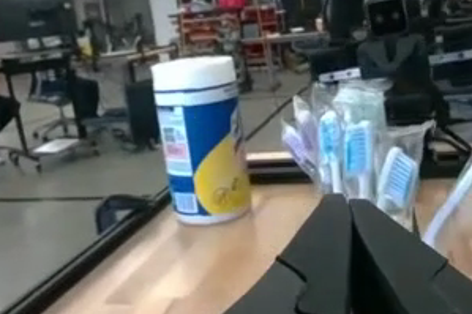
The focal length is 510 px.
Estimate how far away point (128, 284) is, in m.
0.470
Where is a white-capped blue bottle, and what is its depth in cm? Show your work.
Pixel: (194, 79)
Edges: (163, 146), (241, 134)
Apparent size = √((241 - 163)² + (146 - 134)²) = 79 px
Real size ≈ 8.5 cm
Depth = focal length · real size / apparent size = 510 · 8.5 / 79 = 54.9 cm
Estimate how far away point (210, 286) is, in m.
0.448
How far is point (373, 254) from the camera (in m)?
0.079
